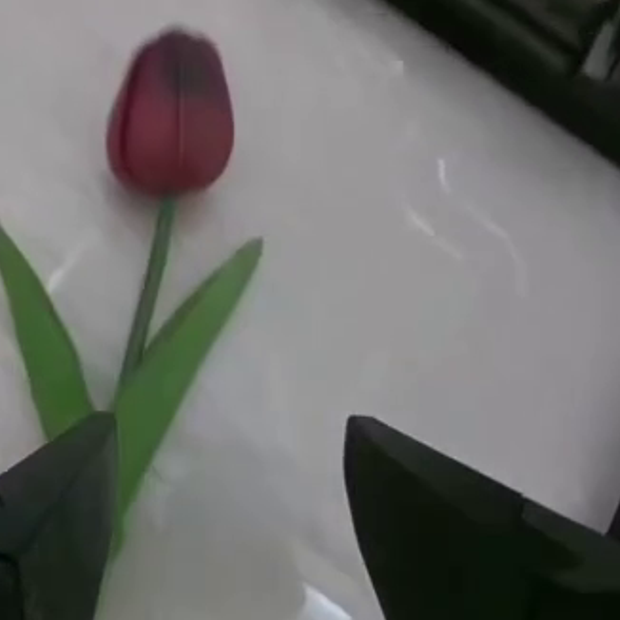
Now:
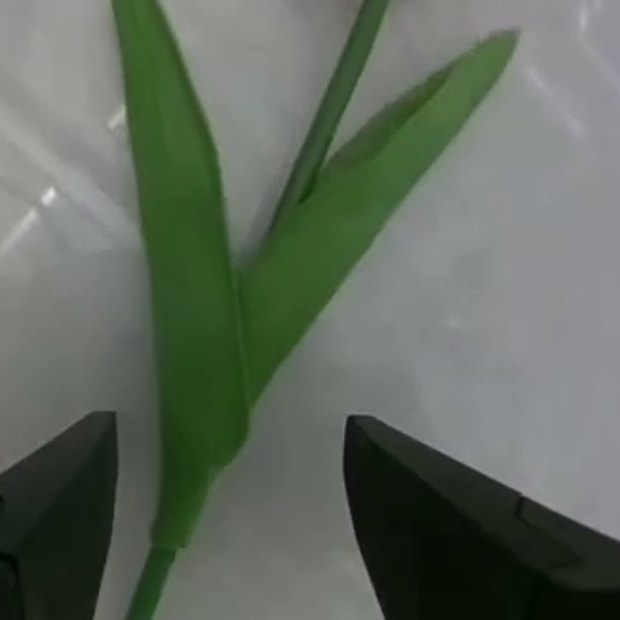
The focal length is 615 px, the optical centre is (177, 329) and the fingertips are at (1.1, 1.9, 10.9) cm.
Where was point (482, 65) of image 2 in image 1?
[240, 265]
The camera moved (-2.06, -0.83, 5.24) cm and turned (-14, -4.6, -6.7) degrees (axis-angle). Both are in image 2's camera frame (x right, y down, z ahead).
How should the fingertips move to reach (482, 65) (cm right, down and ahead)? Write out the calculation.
Same point in image 1: (240, 265)
Lens distortion: small
With the camera's turn undone = (240, 265) rotated by (14, 4.6, 6.7) degrees = (312, 116)
Parallax in x = 312 − 482 = -170 px
Pixels from centre = 312 − 177 = 135 px
Depth = (focal length × move right − pixels from centre × move ahead) ÷ parallax = (615 × (-2.06) − 135 × 5.24) ÷ (-170) = (-1266.9 − 707.4) ÷ (-170) = -1974.3 ÷ (-170) = 11.6 cm
Right of the camera = (x − centre x) × depth ÷ focal length = (482 − 177) × 11.6 ÷ 615 = 5.8 cm
Down from the camera = (y − centre y) × depth ÷ focal length = (65 − 329) × 11.6 ÷ 615 = -5.0 cm
From the fingertips = (right, down, depth) − fingertips = (5.8, -5.0, 11.6) − (1.1, 1.9, 10.9) = (4.7, -6.9, 0.7) cm
Would closing now pinch that exact spot? no
